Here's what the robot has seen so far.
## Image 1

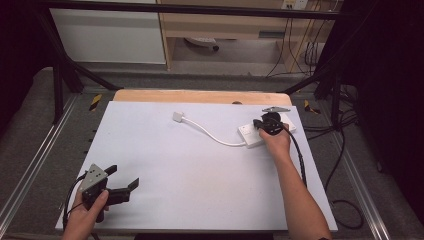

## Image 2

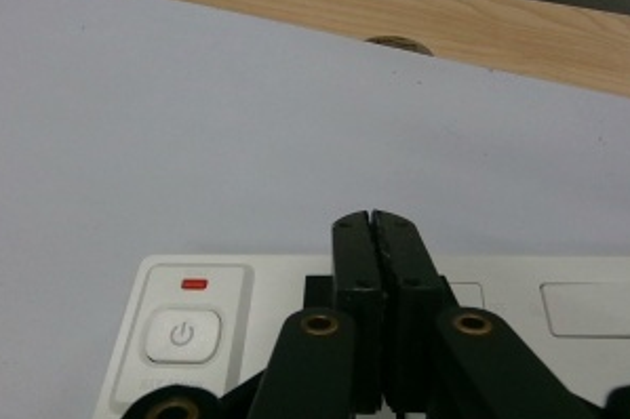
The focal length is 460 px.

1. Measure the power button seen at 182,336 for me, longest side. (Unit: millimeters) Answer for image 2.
18 mm.
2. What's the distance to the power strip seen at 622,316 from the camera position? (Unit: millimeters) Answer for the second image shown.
107 mm.
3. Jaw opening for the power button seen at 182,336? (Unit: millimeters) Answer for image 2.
13 mm.
